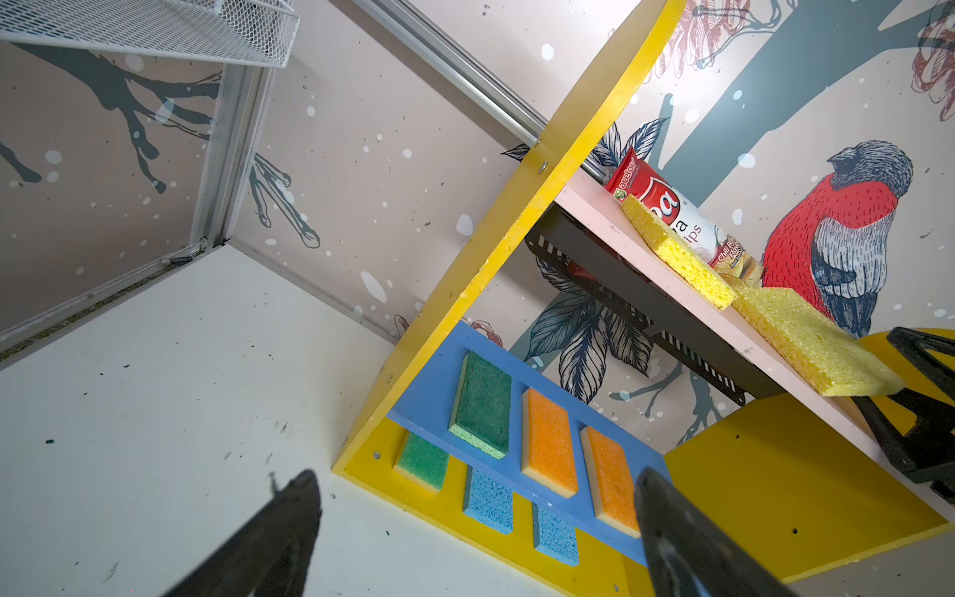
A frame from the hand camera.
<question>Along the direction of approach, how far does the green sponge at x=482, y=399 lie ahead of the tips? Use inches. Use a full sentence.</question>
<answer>To be level with the green sponge at x=482, y=399, the gripper must still advance 9.8 in.</answer>
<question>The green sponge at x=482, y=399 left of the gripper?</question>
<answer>nope</answer>
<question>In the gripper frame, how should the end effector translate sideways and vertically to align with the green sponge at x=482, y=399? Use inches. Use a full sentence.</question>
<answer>Move the gripper 0.5 in to the right and 8.1 in down.</answer>
